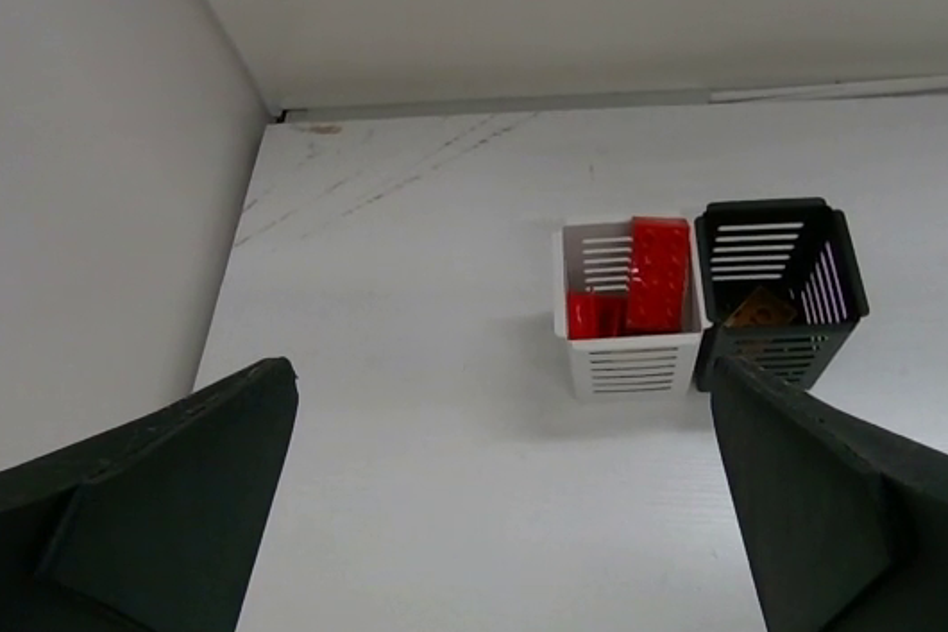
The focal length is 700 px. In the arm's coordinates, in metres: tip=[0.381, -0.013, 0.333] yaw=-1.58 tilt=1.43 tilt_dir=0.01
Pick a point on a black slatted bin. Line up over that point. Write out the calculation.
Black slatted bin: at (784, 247)
Spot straight below the gripper: (573, 588)
Offset right in the image ~ 0.144 m
Offset up in the image ~ 0.189 m
Image right, in the arm's axes = (cos(yaw), sin(yaw)) = (cos(-1.58), sin(-1.58)) = (-0.009, -1.000)
Image up, in the arm's axes = (-sin(yaw), cos(yaw)) = (1.000, -0.009)
Move = offset right * image right + offset up * image up = 0.144 * (-0.009, -1.000) + 0.189 * (1.000, -0.009) = (0.188, -0.146) m
New position = tip + move = (0.381, -0.013) + (0.188, -0.146) = (0.569, -0.159) m
Distance to move = sqrt(0.188**2 + (-0.146)**2) = 0.238 m
Lined up to begin with (within 0.02 m)? 0.238 >= 0.02, so no
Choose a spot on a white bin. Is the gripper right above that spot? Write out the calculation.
White bin: at (637, 366)
Spot straight below the gripper: (573, 588)
Offset right in the image ~ 0.046 m
Offset up in the image ~ 0.113 m
Image right, in the arm's axes = (cos(yaw), sin(yaw)) = (cos(-1.58), sin(-1.58)) = (-0.009, -1.000)
Image up, in the arm's axes = (-sin(yaw), cos(yaw)) = (1.000, -0.009)
Move = offset right * image right + offset up * image up = 0.046 * (-0.009, -1.000) + 0.113 * (1.000, -0.009) = (0.113, -0.047) m
New position = tip + move = (0.381, -0.013) + (0.113, -0.047) = (0.494, -0.060) m
Distance to move = sqrt(0.113**2 + (-0.047)**2) = 0.122 m
Lined up (within 0.02 m)? 0.122 >= 0.02, so no
